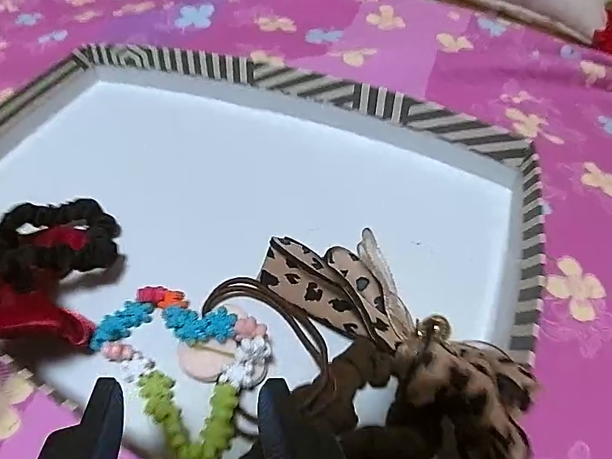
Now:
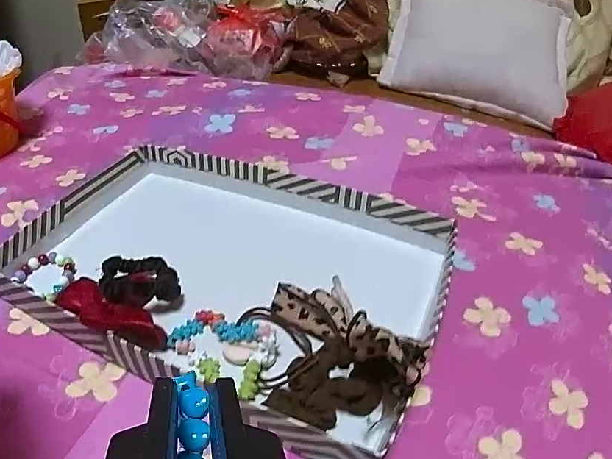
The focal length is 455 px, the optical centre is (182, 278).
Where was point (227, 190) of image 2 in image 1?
[200, 96]
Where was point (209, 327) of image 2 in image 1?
[159, 313]
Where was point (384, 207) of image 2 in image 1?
[426, 116]
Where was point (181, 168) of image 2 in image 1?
[136, 71]
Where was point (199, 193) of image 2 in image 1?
[161, 103]
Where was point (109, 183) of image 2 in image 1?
[40, 98]
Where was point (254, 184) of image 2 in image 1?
[236, 85]
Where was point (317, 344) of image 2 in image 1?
[335, 346]
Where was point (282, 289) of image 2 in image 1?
[278, 249]
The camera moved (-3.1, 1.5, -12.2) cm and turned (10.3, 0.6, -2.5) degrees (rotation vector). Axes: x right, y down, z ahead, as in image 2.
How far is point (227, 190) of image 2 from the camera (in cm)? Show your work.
In image 1: (200, 96)
Lens distortion: too large to triangulate
Depth by eye ≈ 44.4 cm
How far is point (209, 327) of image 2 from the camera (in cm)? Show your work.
In image 1: (159, 313)
Lens distortion: small
Without the rotation = (159, 313) rotated by (-10.3, -0.6, 2.5) degrees = (150, 396)
Disparity in y = 396 - 327 = 69 px
Pixels from centre = 396 - 278 = 118 px
Depth = (focal length * move down - pixels from centre * move ahead) / disparity = (455 * 1.5 - 118 * (-12.2)) / 69 = (682.5 - (-1439.6)) / 69 = 2122.1 / 69 = 30.8 cm
